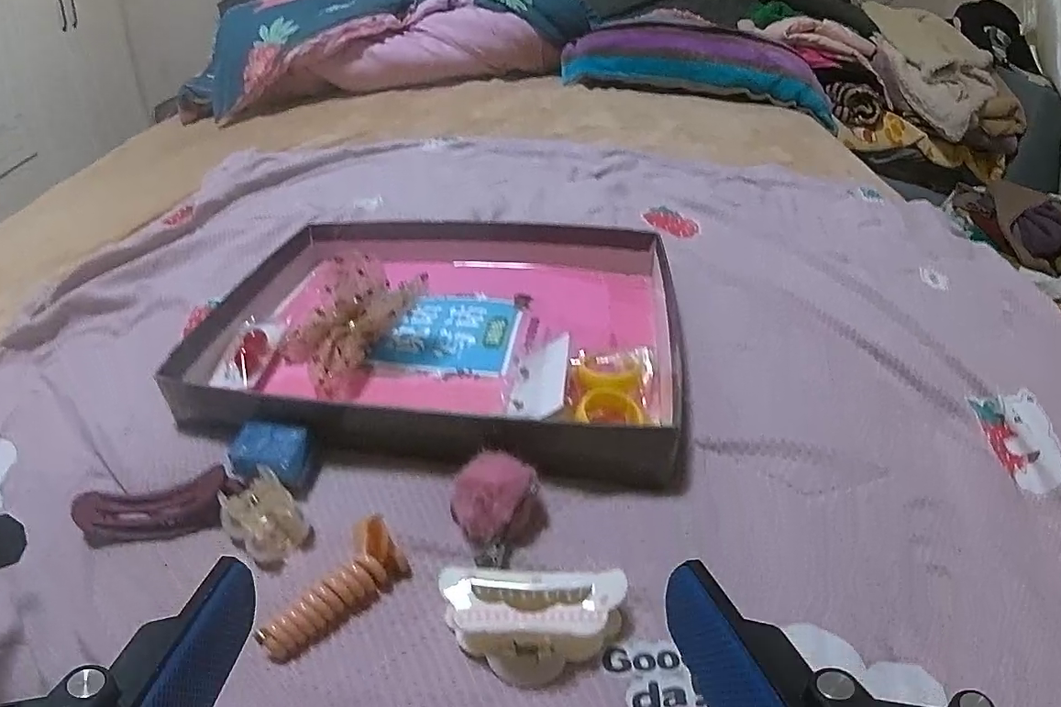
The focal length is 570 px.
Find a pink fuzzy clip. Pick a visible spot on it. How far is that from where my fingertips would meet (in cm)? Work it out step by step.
Where the fingertips would meet: at (464, 572), depth ~ 12.9 cm
Pink fuzzy clip: at (492, 502), depth ~ 24.3 cm
Forward = object depth - fingertip depth = 24.3 - 12.9 = 11.4 cm
Right of the fingertips ~ 1.3 cm
Down from the fingertips ~ 0.1 cm
Distance = sqrt(forward**2 + right**2 + down**2) = sqrt(11.4**2 + 1.3**2 + 0.1**2) = 11.5 cm
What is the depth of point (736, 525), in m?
0.240
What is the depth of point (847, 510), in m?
0.235
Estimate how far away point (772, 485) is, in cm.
25.2
